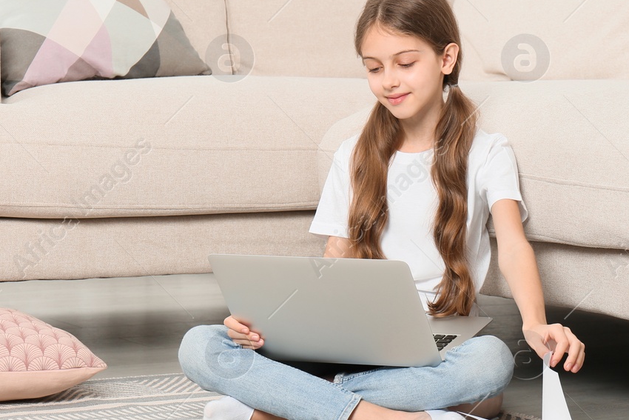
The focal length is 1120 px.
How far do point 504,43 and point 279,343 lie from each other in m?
1.15

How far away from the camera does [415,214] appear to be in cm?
172

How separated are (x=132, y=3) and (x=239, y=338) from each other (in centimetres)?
110

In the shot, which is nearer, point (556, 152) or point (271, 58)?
point (556, 152)

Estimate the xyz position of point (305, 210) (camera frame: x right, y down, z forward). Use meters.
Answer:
(-0.02, 0.00, 2.17)

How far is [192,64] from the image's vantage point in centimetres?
253

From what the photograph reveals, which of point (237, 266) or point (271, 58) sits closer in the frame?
point (237, 266)

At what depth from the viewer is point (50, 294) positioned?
120 inches

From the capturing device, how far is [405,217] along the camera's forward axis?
1.73m

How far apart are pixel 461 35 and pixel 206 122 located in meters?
0.84

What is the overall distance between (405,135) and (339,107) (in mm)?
434

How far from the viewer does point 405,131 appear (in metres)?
1.78

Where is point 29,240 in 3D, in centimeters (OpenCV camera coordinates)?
(-50, 5, 201)

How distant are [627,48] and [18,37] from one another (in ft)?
4.02

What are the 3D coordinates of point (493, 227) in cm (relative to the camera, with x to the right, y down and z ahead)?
(28, 3, 174)

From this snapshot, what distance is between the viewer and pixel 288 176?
2.11 m

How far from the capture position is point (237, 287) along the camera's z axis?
1.56 metres

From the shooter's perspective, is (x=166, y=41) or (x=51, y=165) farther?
(x=166, y=41)

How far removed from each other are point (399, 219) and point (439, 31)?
30cm

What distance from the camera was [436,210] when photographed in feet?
5.55

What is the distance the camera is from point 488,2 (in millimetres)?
2566

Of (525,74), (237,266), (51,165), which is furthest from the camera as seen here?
(525,74)

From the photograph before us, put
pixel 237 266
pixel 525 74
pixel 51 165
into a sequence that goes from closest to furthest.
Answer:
pixel 237 266
pixel 51 165
pixel 525 74
